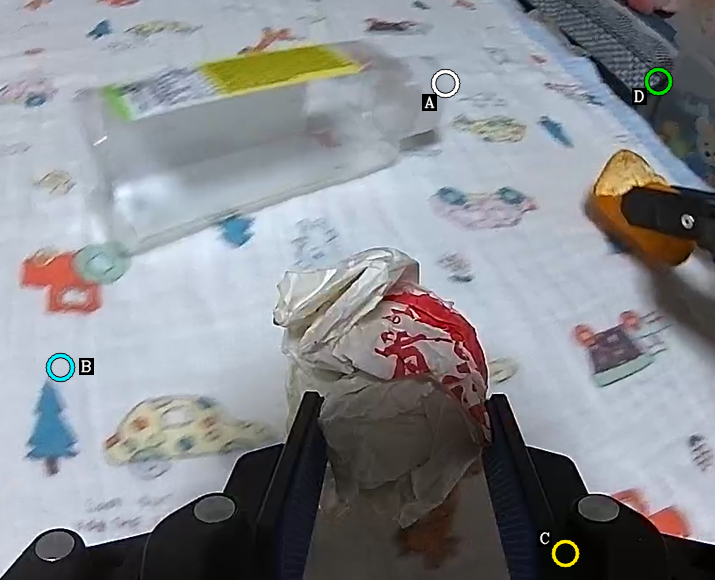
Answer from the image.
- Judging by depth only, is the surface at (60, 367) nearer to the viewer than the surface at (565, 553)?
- No.
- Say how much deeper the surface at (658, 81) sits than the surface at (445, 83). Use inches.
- Around 21.5 in.
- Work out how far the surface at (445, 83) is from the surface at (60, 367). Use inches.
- Around 10.7 in.
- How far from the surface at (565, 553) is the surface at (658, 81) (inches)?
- Around 41.8 in.
